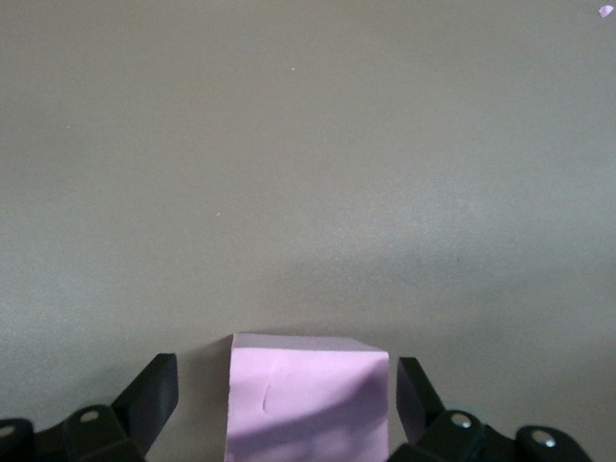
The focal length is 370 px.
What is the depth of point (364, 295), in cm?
21.3
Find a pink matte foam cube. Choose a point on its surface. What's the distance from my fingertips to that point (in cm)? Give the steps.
Where the fingertips would meet: pixel (287, 376), depth ≈ 16.4 cm
Pink matte foam cube: pixel (309, 395), depth ≈ 14.2 cm
Forward = object depth − fingertip depth = 14.2 − 16.4 = -2.2 cm
Right of the fingertips ≈ 1.0 cm
Down from the fingertips ≈ -0.1 cm
Total distance = √(forward² + right² + down²) = √((-2.2)² + 1.0² + (-0.1)²) = 2.4 cm
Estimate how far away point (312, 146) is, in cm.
22.2
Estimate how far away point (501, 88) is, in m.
0.26
